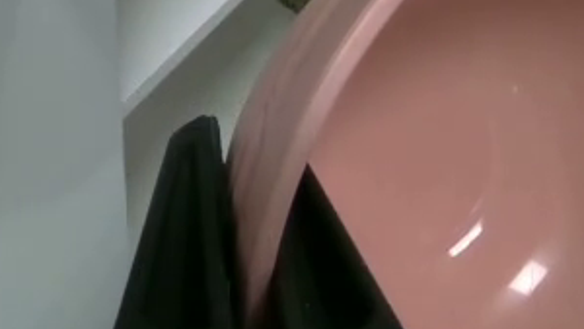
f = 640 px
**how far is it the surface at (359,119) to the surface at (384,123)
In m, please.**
0.007 m

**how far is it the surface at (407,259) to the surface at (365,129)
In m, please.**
0.035 m

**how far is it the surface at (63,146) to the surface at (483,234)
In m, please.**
0.172 m

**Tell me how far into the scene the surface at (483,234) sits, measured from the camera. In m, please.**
0.163 m

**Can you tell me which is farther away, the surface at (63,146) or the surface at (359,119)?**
The surface at (63,146)

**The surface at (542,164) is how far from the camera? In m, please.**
0.163 m

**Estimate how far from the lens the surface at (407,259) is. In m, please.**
0.157 m

